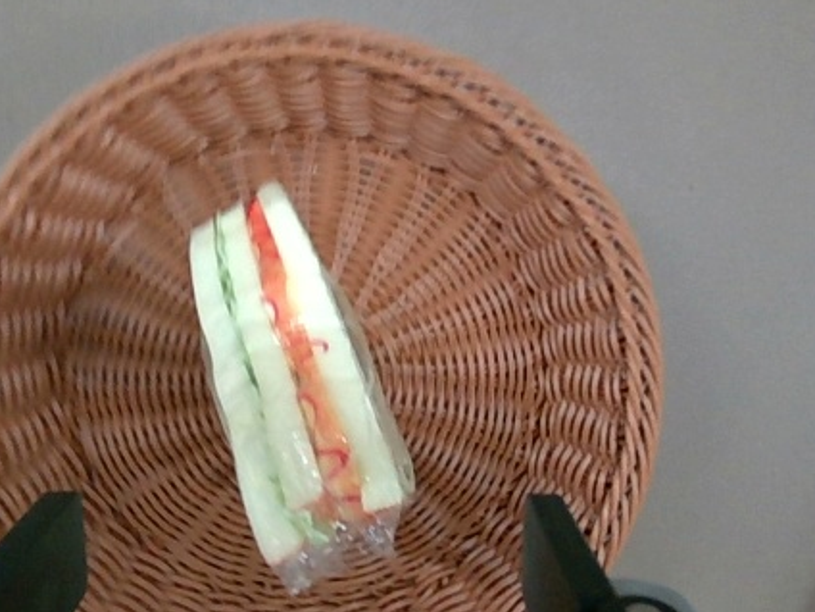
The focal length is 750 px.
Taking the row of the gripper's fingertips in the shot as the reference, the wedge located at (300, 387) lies above it.
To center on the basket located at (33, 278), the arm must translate left.
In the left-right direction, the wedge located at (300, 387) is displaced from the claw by 8 millimeters left.
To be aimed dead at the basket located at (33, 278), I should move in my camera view up.
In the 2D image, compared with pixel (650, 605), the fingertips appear higher.
